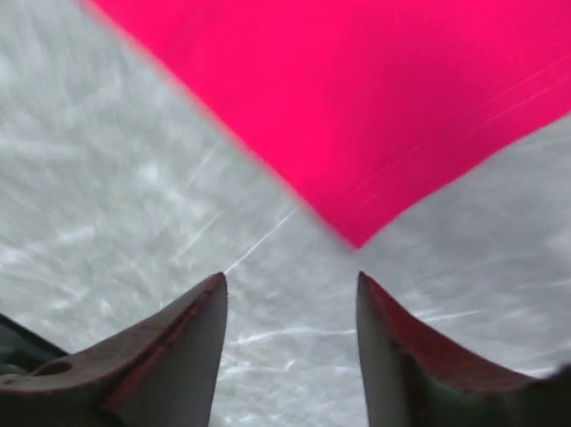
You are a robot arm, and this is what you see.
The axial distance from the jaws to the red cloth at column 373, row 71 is 6.9 centimeters.
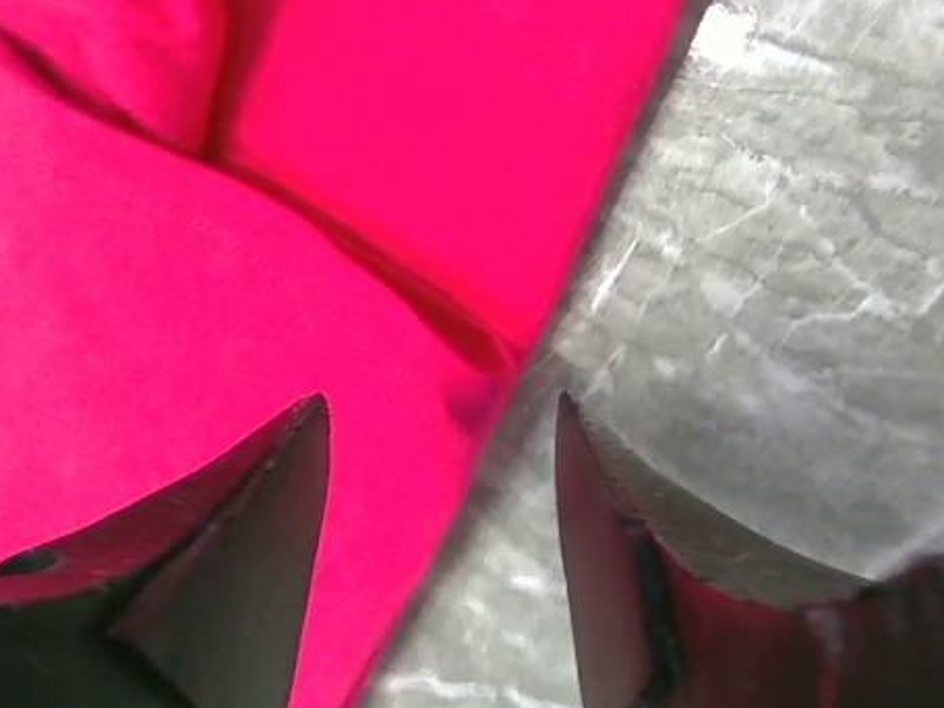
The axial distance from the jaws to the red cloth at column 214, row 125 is 7.3 centimeters.
